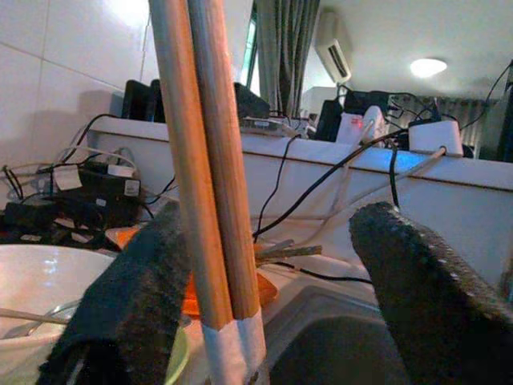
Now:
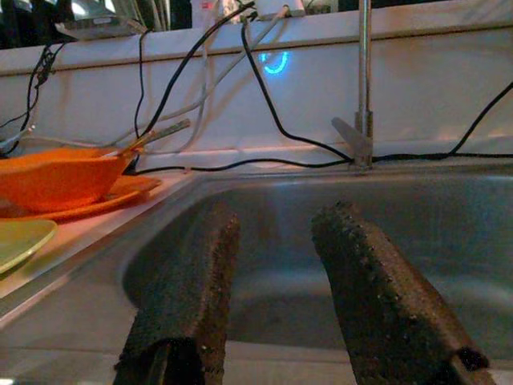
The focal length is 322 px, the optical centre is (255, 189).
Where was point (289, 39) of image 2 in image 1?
[439, 175]
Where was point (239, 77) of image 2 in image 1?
[373, 197]
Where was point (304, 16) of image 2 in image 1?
[459, 158]
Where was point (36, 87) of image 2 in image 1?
hidden
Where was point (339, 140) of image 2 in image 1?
hidden
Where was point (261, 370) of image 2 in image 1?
out of view
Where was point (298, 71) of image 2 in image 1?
[440, 209]
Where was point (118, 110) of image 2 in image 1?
[249, 195]
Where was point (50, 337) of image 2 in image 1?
out of view
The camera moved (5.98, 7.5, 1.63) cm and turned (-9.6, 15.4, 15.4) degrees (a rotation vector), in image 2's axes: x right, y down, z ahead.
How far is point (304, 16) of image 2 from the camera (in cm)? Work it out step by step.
Match in image 1: (459, 158)
Lens distortion: small
Without the rotation = (459, 158) rotated by (9.6, -15.4, -15.4) degrees = (339, 71)
Shift in y = 71 - 16 = 55 px
Pixels from centre = 71 - 189 = -118 px
Depth = (focal length × move down - pixels from centre × move ahead) / shift = (322 × 7.5 - (-118) × 1.63) / 55 = (2415 - (-192.34)) / 55 = 2607.34 / 55 = 47.4 cm
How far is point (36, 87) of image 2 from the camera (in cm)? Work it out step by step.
Match in image 1: hidden, so can't triangulate
Estimated depth ≈ 50.8 cm
